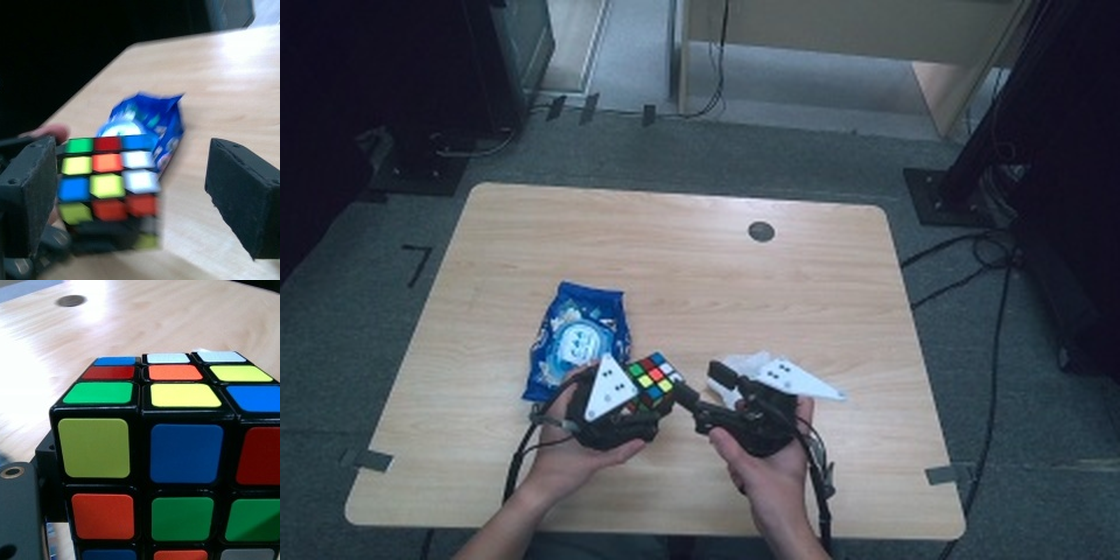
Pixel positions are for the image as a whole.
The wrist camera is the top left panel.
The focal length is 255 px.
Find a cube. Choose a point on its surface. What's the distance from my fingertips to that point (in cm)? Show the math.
Where the fingertips would meet: at (131, 154), depth ~ 11.2 cm
Cube: at (110, 184), depth ~ 13.3 cm
Ahead = object depth - fingertip depth = 13.3 - 11.2 = 2.1 cm
Right of the fingertips ~ -0.9 cm
Down from the fingertips ~ 1.7 cm
Distance = sqrt(ahead**2 + right**2 + down**2) = sqrt(2.1**2 + (-0.9)**2 + 1.7**2) = 2.8 cm
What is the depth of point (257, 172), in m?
0.069
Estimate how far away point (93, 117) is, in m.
0.472
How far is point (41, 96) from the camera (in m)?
1.142
